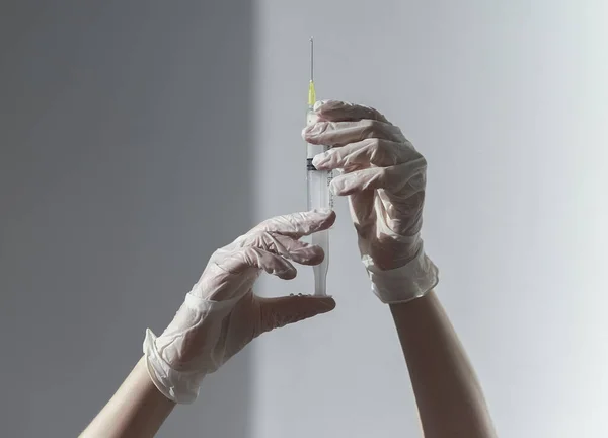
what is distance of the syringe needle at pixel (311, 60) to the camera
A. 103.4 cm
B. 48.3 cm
A

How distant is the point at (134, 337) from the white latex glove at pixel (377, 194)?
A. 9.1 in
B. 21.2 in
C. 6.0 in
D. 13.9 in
D

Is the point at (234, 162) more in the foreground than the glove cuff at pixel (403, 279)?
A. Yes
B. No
B

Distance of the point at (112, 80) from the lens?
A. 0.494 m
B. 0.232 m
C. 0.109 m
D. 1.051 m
D

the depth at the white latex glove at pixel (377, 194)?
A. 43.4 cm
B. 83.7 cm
B

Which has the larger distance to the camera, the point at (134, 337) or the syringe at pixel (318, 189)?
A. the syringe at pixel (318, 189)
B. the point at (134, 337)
B

